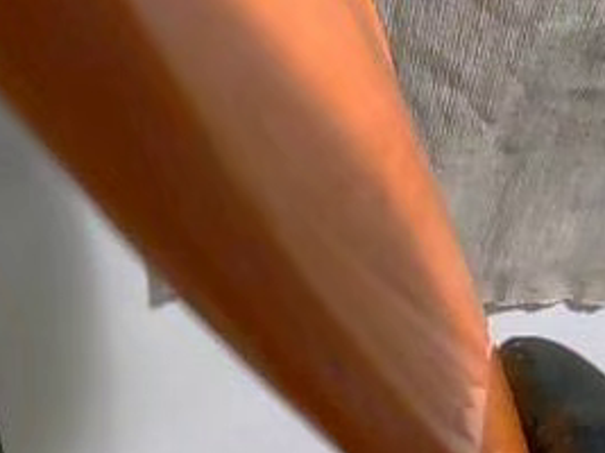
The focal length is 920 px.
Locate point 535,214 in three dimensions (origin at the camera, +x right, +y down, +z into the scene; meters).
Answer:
(0.084, -0.005, 0.317)

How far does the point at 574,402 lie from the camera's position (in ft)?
0.24

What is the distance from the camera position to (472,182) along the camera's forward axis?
0.31 m

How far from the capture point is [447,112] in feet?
0.94

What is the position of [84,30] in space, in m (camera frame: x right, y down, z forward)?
(-0.014, -0.013, 0.061)

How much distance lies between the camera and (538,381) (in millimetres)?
78

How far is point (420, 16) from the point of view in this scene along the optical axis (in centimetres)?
26.2

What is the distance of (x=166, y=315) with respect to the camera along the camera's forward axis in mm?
369

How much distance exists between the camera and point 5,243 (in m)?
0.34

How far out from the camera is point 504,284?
1.133 feet

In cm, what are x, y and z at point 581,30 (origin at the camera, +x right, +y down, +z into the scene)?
(8.1, -5.7, 26.0)

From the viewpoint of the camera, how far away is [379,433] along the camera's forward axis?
0.216 ft

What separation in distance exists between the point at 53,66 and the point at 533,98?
9.23 inches

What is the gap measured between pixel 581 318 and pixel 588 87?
0.414ft
